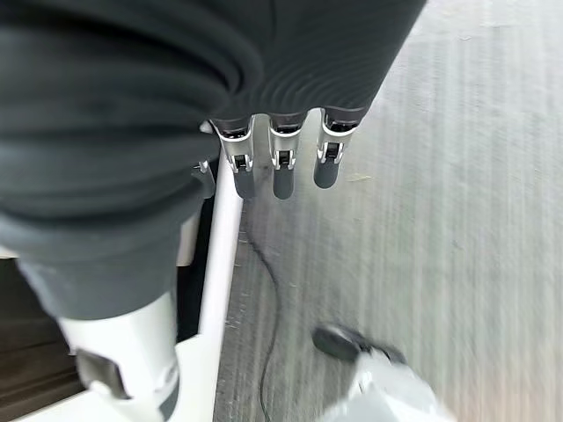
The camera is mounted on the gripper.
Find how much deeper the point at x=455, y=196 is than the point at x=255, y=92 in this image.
The point at x=455, y=196 sits 49.5 centimetres further back.
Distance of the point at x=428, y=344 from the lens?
Depth: 58.6 centimetres.
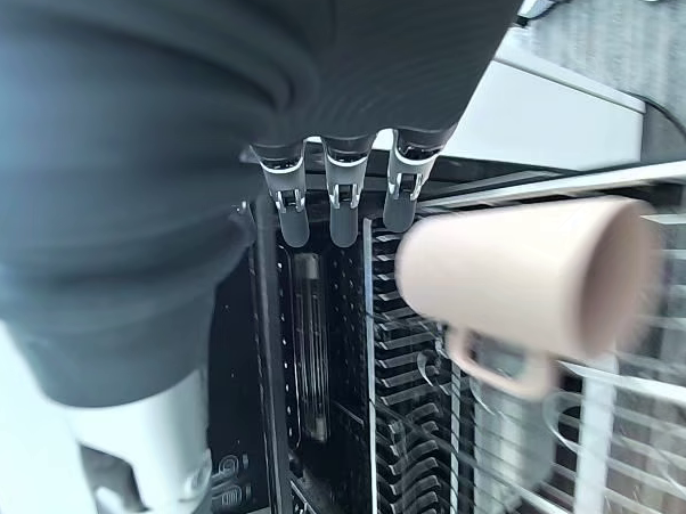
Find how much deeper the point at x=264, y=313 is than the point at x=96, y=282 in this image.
The point at x=264, y=313 sits 23.5 centimetres further back.
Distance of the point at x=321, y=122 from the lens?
Depth: 6.9 centimetres.
